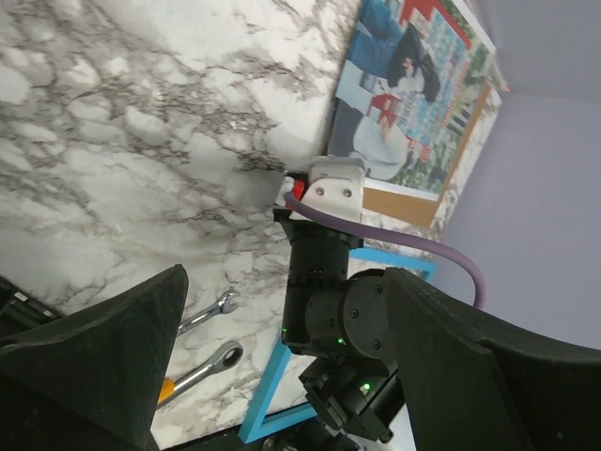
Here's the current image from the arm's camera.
Q1. What's the spatial distance between the point at column 383, row 343 and the point at column 388, row 422? (Unit: m)
A1. 0.102

Q2. Distance of the point at column 383, row 343 from the lens? (Unit: m)
A2. 0.253

Q3. Which sits in front relative to the camera, the point at column 99, row 194 or the point at column 0, row 125?
A3. point at column 0, row 125

